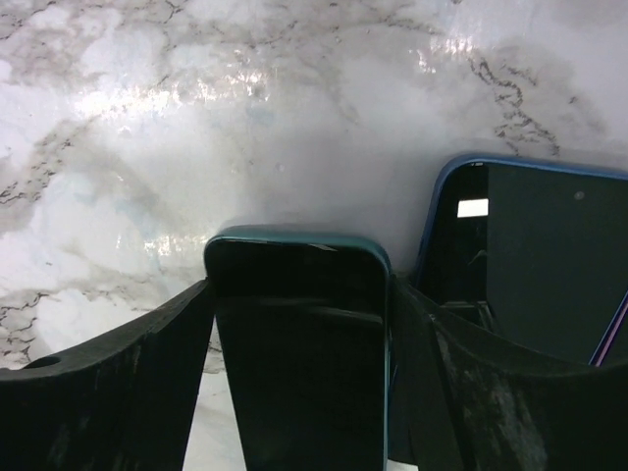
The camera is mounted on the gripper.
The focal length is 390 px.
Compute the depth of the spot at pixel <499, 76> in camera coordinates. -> approximately 11.8 centimeters
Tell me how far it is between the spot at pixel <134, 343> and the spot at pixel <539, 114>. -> approximately 13.3 centimeters
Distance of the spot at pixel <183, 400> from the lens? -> approximately 11.6 centimeters
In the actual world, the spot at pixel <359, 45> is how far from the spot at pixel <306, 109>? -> approximately 2.6 centimeters
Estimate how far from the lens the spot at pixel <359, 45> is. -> approximately 11.9 centimeters
